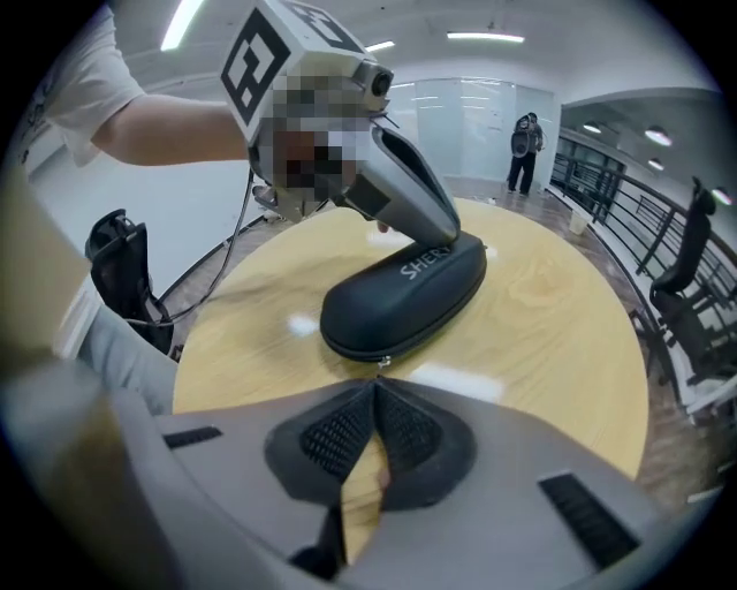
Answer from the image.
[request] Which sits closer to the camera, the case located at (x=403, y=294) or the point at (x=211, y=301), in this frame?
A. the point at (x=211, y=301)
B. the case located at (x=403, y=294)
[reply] B. the case located at (x=403, y=294)
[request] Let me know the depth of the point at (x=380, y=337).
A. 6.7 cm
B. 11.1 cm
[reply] B. 11.1 cm
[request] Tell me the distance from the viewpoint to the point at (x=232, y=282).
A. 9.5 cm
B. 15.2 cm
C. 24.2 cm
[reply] C. 24.2 cm
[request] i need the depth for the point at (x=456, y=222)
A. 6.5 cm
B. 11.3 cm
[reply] B. 11.3 cm
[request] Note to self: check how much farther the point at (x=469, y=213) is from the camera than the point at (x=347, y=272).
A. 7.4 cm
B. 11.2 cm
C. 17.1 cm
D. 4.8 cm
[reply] A. 7.4 cm
